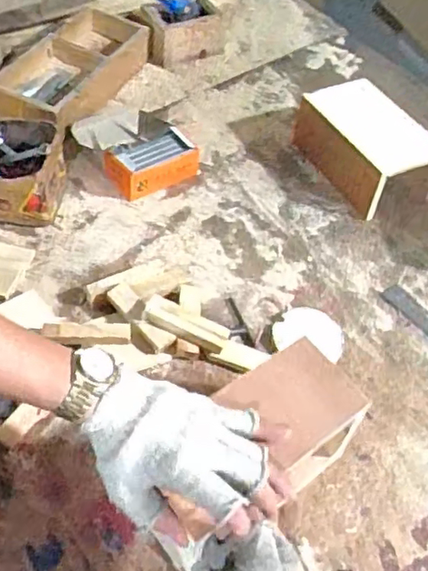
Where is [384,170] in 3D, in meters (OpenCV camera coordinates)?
(0.216, -0.146, 0.745)

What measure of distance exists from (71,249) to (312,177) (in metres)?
0.342

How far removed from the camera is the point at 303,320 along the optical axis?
683 mm

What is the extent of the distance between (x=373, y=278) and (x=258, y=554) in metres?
0.414

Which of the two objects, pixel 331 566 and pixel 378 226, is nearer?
pixel 331 566

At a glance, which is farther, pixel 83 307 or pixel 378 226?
pixel 378 226

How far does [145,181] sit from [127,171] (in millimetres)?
27

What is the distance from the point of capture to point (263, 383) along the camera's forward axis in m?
0.513

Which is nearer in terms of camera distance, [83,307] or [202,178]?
[83,307]

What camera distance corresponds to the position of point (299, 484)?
1.858 ft

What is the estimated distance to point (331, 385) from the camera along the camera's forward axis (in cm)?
51.8

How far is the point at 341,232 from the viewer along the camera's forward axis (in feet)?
2.550

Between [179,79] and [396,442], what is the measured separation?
666 millimetres

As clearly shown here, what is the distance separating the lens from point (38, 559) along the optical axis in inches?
20.61

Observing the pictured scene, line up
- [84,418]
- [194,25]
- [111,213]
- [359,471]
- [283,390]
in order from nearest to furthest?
1. [84,418]
2. [283,390]
3. [359,471]
4. [111,213]
5. [194,25]

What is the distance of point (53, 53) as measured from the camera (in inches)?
35.87

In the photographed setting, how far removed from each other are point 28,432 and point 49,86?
1.817 ft

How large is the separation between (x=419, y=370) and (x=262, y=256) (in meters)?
0.231

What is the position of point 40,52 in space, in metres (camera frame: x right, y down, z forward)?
(-0.269, -0.361, 0.909)

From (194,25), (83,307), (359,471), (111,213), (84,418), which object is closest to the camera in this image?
(84,418)

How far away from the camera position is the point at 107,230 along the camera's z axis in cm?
76.6

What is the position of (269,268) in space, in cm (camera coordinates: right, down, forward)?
(6.9, -2.2, 73.7)

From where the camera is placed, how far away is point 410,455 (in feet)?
1.976
